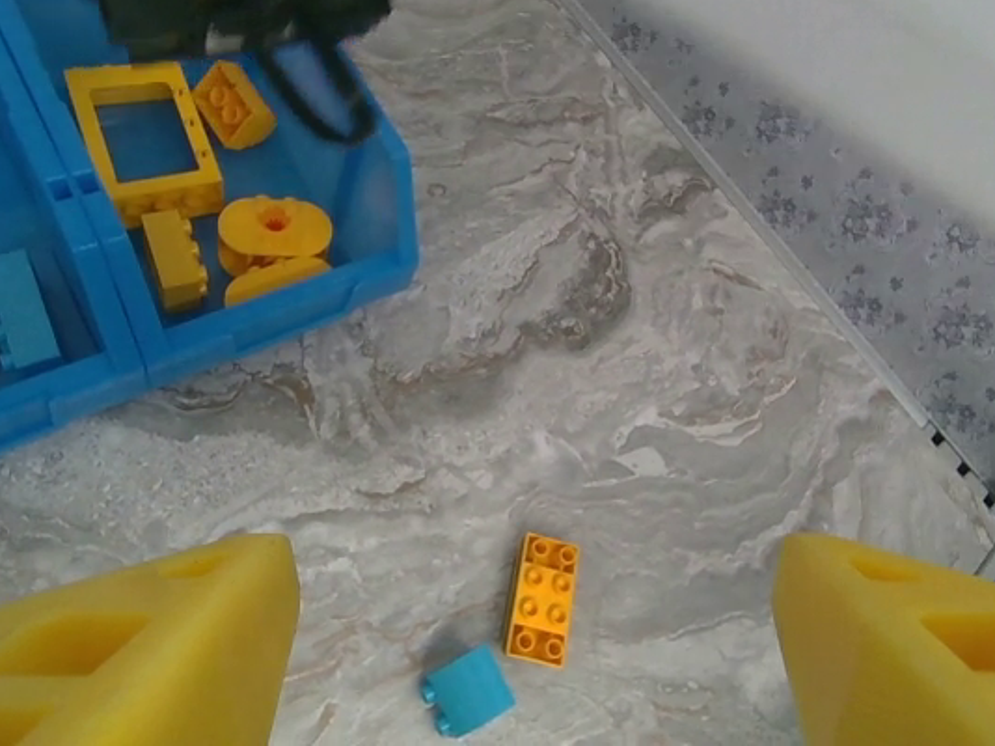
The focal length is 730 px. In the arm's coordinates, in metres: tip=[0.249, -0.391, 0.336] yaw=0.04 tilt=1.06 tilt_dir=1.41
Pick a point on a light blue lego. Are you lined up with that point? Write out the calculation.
Light blue lego: pixel (468, 690)
Going straight down, the gripper lands at: (305, 719)
Gap right in the picture ≈ 0.072 m
Gap up in the picture ≈ 0.012 m
Picture right, in the arm's axes = (cos(yaw), sin(yaw)) = (cos(0.04), sin(0.04)) = (0.999, 0.040)
Picture up, in the arm's axes = (-sin(yaw), cos(yaw)) = (-0.040, 0.999)
Move = gap right · picture right + gap up · picture up = 0.072 · (0.999, 0.040) + 0.012 · (-0.040, 0.999) = (0.071, 0.015) m
New position = tip + move = (0.249, -0.391) + (0.071, 0.015) = (0.320, -0.376) m
Distance to move = √(0.071² + 0.015²) = 0.073 m
Lined up (within 0.02 m)? 0.073 ≥ 0.02, so no
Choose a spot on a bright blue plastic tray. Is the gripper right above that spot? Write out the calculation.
Bright blue plastic tray: pixel (8, 181)
Going straight down, the gripper lands at: (305, 719)
Gap right in the picture ≈ -0.211 m
Gap up in the picture ≈ 0.260 m
Picture right, in the arm's axes = (cos(yaw), sin(yaw)) = (cos(0.04), sin(0.04)) = (0.999, 0.040)
Picture up, in the arm's axes = (-sin(yaw), cos(yaw)) = (-0.040, 0.999)
Move = gap right · picture right + gap up · picture up = -0.211 · (0.999, 0.040) + 0.260 · (-0.040, 0.999) = (-0.221, 0.251) m
New position = tip + move = (0.249, -0.391) + (-0.221, 0.251) = (0.028, -0.140) m
Distance to move = √((-0.221)² + 0.251²) = 0.334 m
Lined up (within 0.02 m)? 0.334 ≥ 0.02, so no
